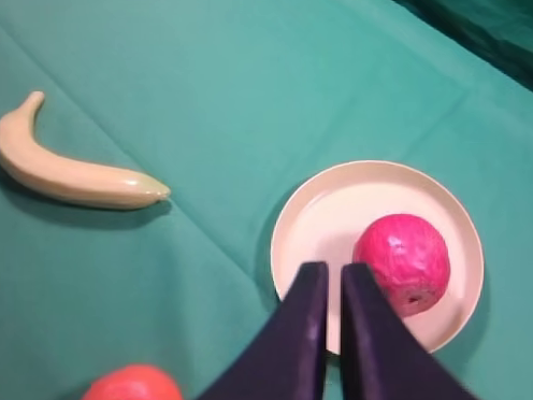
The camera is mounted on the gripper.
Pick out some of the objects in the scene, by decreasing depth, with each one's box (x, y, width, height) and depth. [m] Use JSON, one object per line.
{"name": "pale pink plate", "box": [271, 160, 213, 194], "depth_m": 0.491}
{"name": "pink round fruit", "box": [354, 214, 96, 103], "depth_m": 0.398}

